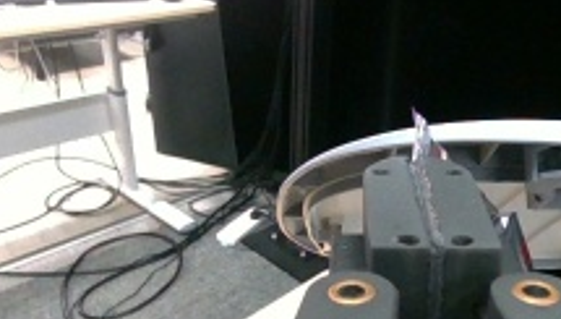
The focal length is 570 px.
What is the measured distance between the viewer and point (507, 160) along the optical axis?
0.164 meters

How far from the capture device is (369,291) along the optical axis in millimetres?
77

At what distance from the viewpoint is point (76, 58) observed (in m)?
3.275

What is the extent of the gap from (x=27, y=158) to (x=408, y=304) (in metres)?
2.573

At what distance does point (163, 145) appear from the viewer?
232.5 cm

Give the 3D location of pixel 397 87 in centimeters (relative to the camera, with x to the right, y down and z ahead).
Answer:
(30.1, -18.2, 143.6)

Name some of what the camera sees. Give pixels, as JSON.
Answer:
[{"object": "foil snack packet", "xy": [424, 137]}]

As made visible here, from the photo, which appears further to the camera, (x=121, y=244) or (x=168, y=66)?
(x=168, y=66)

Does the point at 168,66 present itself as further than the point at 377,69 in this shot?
Yes

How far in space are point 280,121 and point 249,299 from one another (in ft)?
2.035

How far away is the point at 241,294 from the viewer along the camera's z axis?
1.668 metres

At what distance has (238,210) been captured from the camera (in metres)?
2.072

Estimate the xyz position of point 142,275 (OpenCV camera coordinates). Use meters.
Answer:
(-0.404, 0.350, 1.753)

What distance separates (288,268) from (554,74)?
990mm

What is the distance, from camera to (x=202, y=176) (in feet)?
7.618

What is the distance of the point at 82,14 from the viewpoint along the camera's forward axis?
60.59 inches

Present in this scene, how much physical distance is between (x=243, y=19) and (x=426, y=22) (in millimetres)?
642

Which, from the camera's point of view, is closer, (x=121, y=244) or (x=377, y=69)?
(x=377, y=69)
